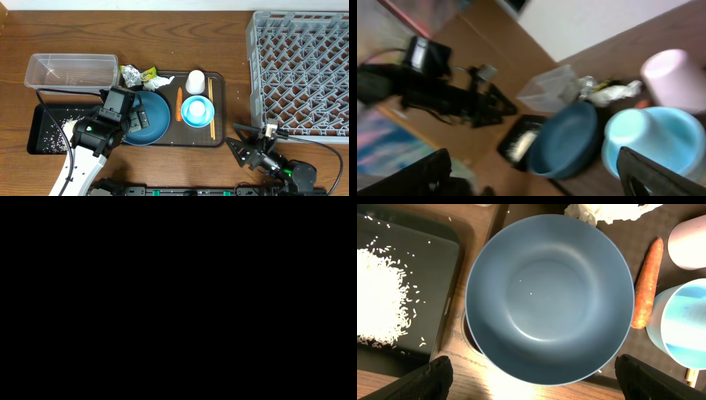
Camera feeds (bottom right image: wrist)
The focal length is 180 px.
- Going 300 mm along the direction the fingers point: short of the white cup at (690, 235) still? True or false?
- False.
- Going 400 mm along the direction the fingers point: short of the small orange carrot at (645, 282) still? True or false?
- False.
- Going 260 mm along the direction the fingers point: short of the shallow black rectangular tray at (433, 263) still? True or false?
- False.
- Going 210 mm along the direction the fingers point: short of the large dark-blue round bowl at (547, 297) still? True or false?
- False.
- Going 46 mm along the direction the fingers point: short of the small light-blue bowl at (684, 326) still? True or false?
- True.
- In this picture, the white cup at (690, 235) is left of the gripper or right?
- Right.
